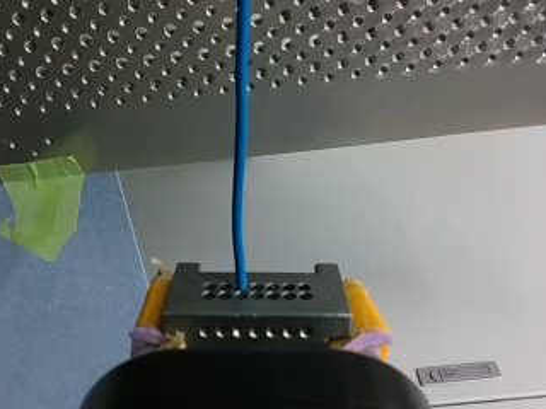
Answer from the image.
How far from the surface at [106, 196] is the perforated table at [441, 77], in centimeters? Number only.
34.3
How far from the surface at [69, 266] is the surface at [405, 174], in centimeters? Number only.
40.6
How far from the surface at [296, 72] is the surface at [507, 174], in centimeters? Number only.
37.1
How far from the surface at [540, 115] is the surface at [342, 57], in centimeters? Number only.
17.6
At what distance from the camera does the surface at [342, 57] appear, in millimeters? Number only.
384
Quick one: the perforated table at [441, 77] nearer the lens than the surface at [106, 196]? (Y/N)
Y
